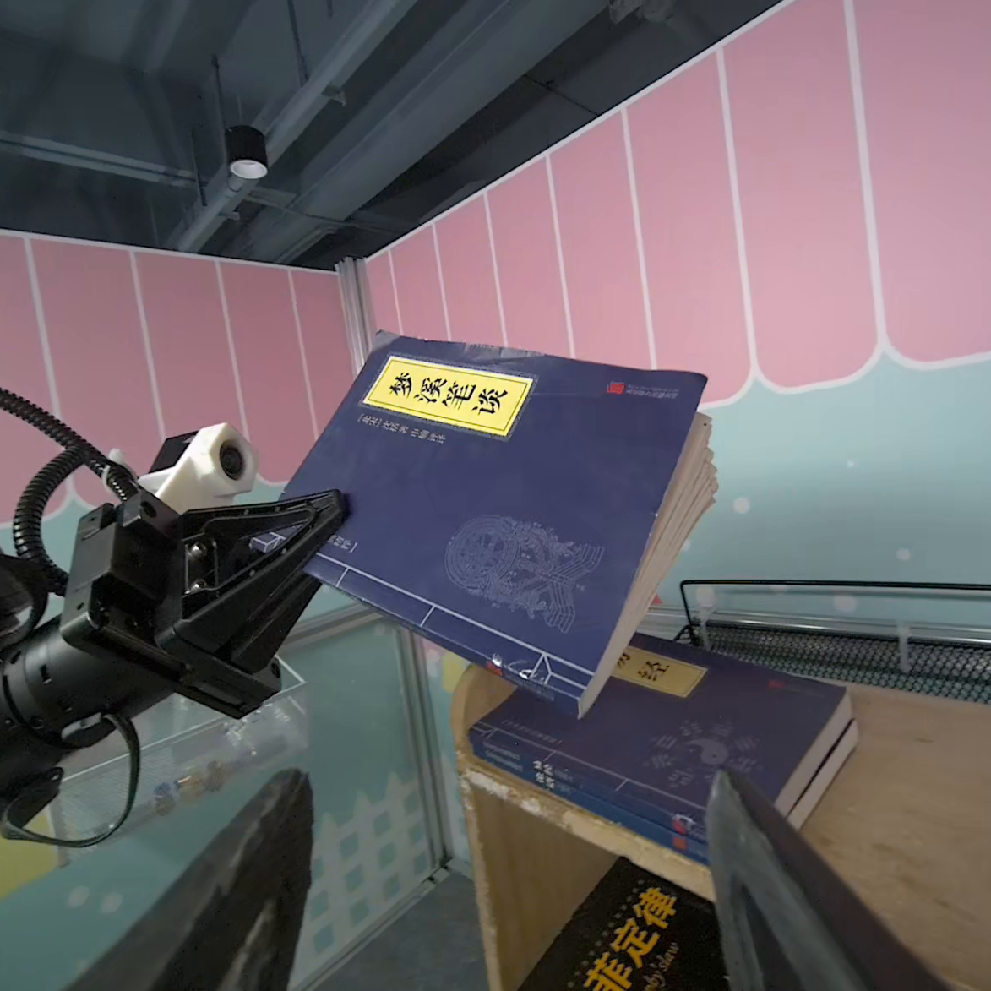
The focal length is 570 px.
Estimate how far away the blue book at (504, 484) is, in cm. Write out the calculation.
Real span ≈ 13.1 cm
Opposite edges: (422, 635), (572, 360)
Span in the image = √((572 − 422)² + (635 − 360)²) = 313 px
Distance from the camera = focal length × real span / span in the image = 570 × 13.1 / 313 = 23.9 cm
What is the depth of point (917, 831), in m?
0.245
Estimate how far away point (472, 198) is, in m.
0.764
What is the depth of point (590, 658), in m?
0.189
